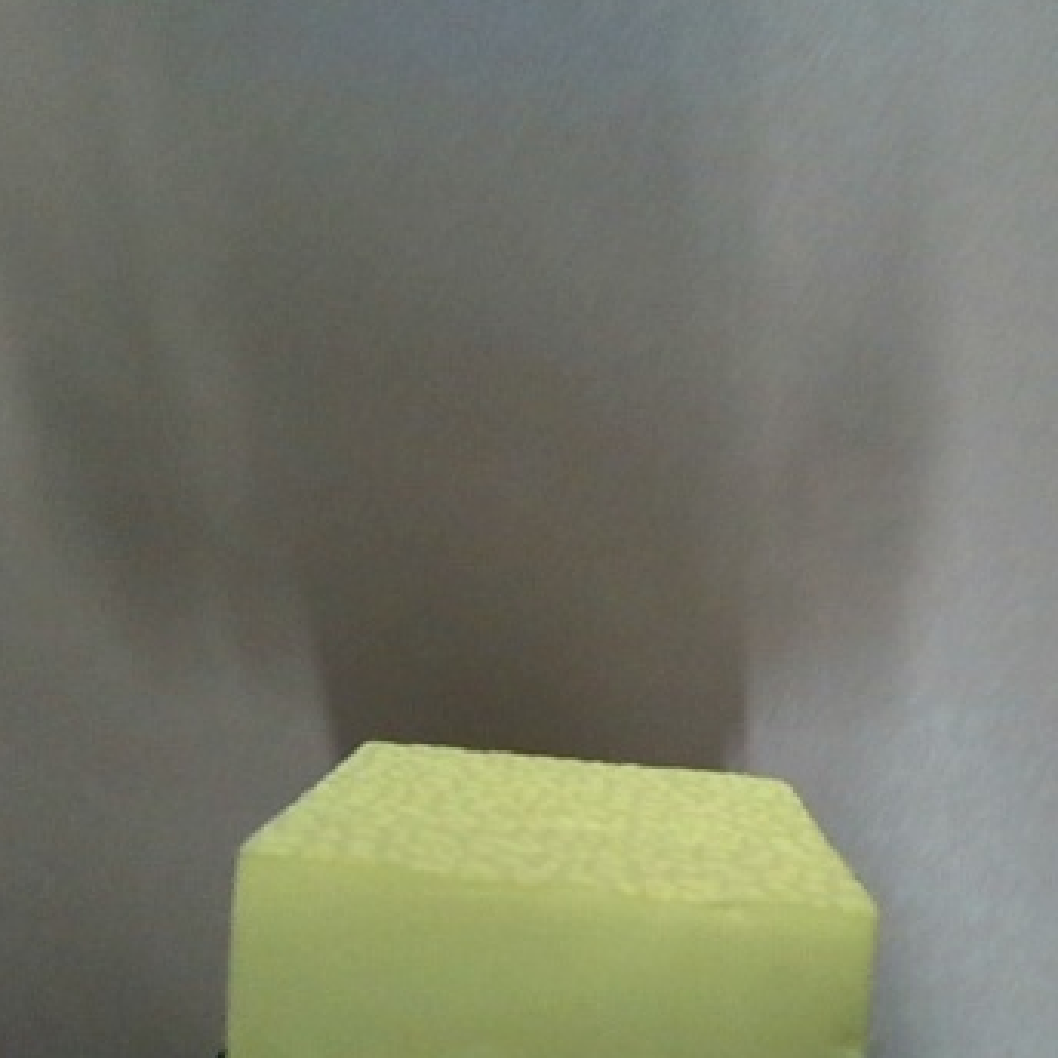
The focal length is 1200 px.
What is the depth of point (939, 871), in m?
0.206
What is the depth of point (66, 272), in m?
0.192
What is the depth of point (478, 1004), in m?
0.108
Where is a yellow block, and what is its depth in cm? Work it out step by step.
Pixel: (548, 1025)
Edge pixels: (229, 1039), (862, 1039)
Size in pixels = 862 - 229 = 633 px
Physical size ≈ 5.9 cm
Depth = focal length * physical size / size in pixels = 1200 * 5.9 / 633 = 11.2 cm
